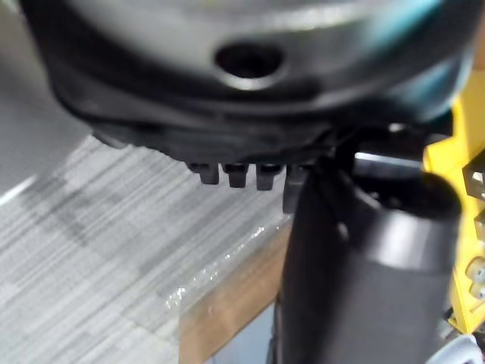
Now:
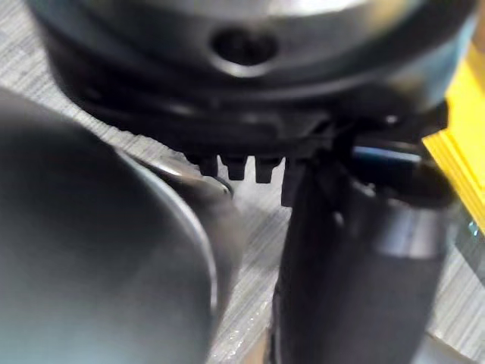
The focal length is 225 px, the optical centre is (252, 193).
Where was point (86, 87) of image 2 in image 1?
on the gripper
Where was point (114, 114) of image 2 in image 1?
on the gripper
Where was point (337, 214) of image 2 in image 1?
on the gripper
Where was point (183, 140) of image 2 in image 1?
on the gripper
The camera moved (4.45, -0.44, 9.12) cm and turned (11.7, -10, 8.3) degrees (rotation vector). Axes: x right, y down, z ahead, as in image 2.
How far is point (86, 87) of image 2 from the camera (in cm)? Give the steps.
Match in image 1: it moves with the camera, so can't triangulate
Estimated depth ≈ 4.8 cm
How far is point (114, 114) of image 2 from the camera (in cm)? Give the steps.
Match in image 1: it moves with the camera, so can't triangulate
Estimated depth ≈ 5.4 cm
